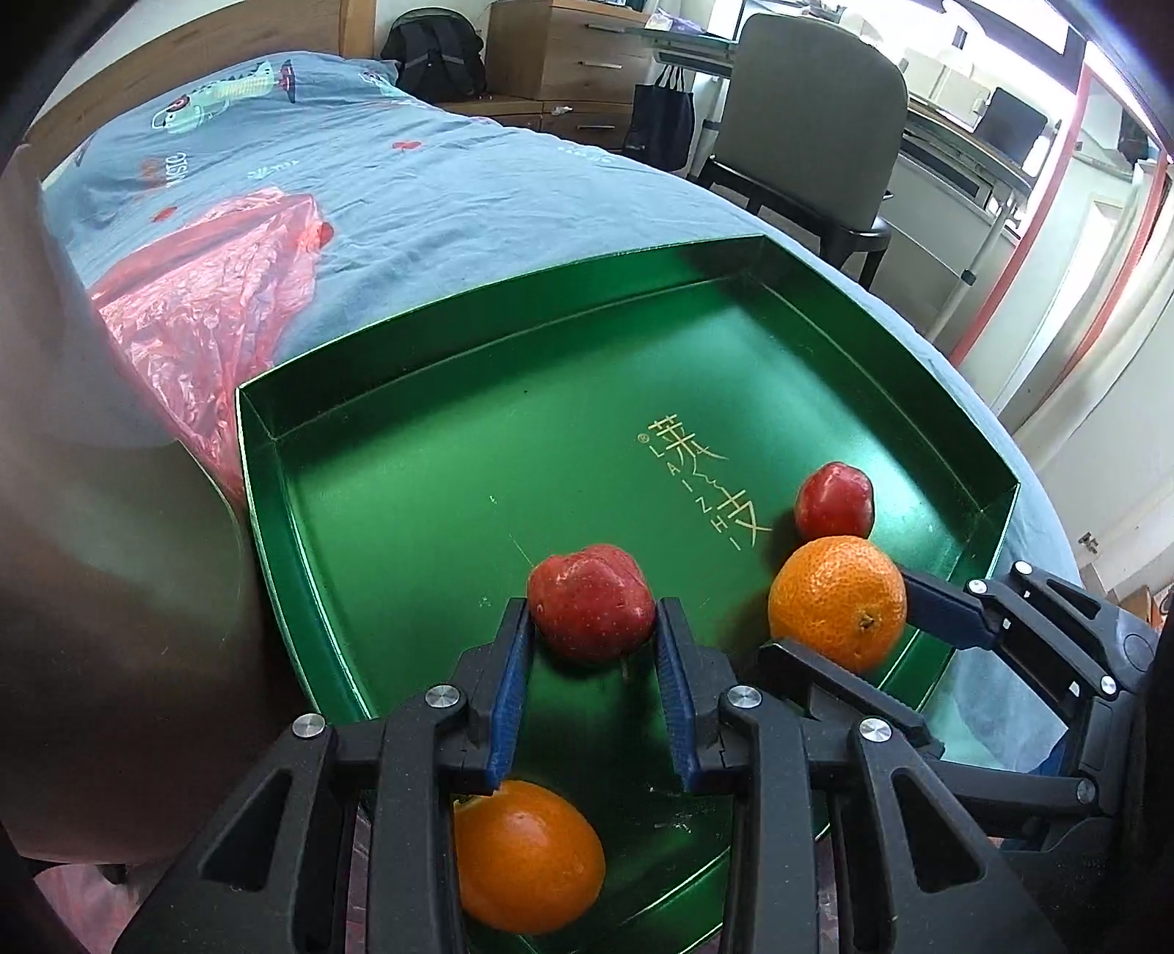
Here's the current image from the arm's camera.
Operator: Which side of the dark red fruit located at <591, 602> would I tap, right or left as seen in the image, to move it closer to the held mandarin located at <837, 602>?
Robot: left
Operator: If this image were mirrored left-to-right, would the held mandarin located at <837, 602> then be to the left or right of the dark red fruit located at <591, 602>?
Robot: left
